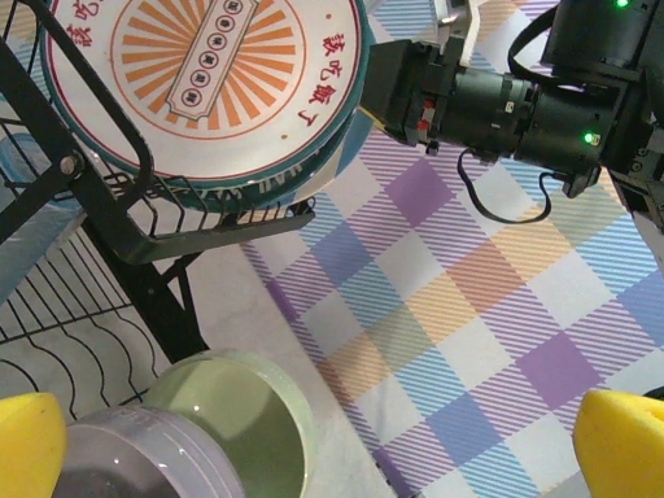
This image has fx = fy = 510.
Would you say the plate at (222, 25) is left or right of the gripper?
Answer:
left
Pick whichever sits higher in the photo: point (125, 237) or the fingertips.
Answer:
point (125, 237)
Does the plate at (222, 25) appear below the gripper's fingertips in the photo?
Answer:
no
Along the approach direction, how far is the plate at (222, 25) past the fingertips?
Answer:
29 cm
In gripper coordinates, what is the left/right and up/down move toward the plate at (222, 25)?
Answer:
left 6 cm and up 5 cm
